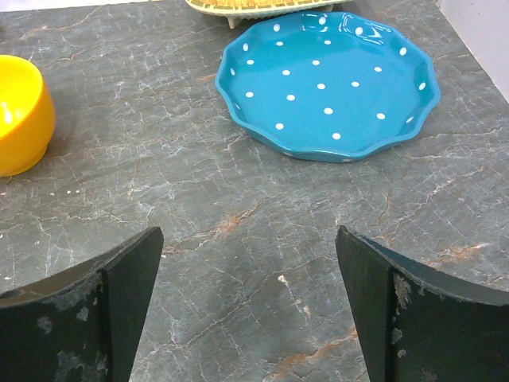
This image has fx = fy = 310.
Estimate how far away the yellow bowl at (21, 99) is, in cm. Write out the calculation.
Actual span ≈ 8.7 cm
Edges: (27, 61), (27, 169)
Apparent span = 169 - 61 = 108 px
Distance = focal length · actual span / apparent span = 310 · 8.7 / 108 = 25.0 cm
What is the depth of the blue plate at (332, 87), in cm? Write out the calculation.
Actual span ≈ 19.3 cm
Edges: (216, 84), (438, 89)
Apparent span = √((438 - 216)² + (89 - 84)²) = 222 px
Distance = focal length · actual span / apparent span = 310 · 19.3 / 222 = 27.0 cm
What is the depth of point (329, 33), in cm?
33.4
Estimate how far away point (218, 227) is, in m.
0.231
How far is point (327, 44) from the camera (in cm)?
32.5
